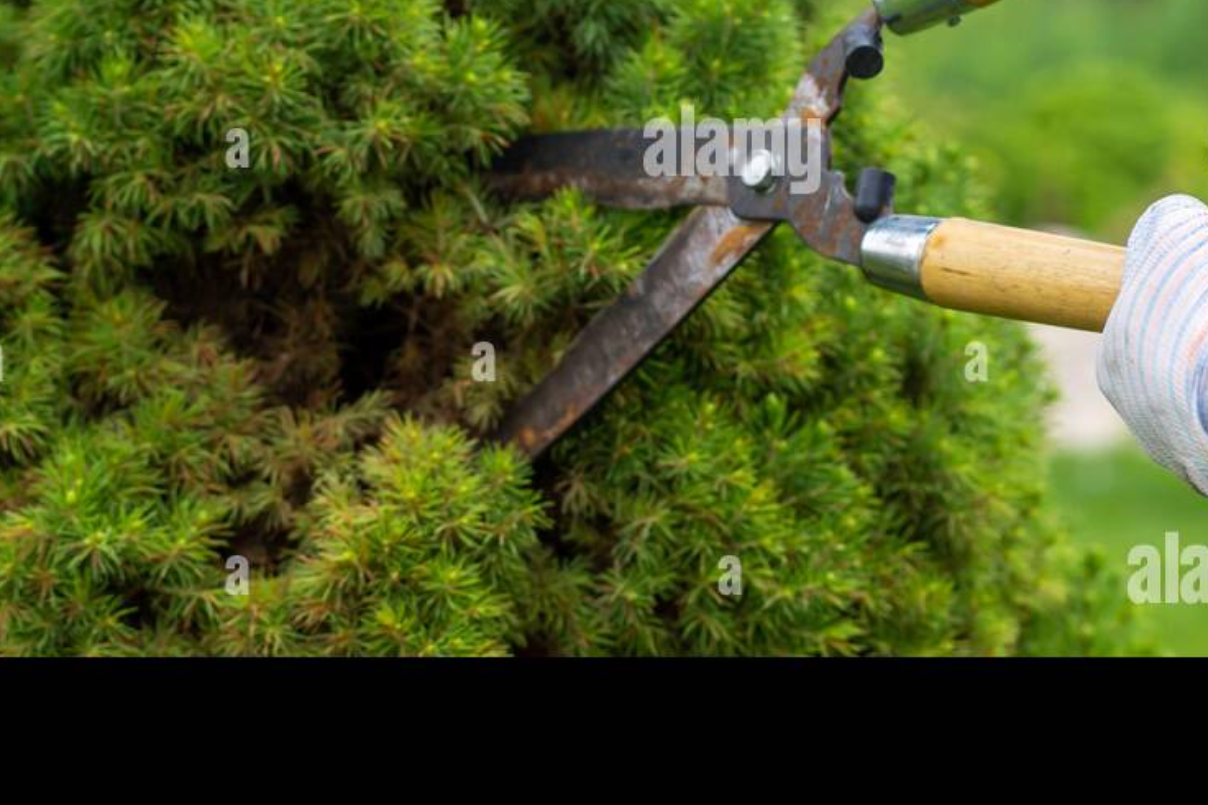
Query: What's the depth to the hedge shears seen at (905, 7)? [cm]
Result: It's roughly 111.9 cm from the lens.
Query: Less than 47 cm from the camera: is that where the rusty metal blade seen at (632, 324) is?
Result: no
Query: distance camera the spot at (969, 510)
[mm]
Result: Somewhere near 1230 mm.
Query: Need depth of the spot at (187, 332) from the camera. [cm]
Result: I'd estimate 116.2 cm.
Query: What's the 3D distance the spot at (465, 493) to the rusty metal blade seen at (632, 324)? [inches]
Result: Somewhere around 3.6 in.
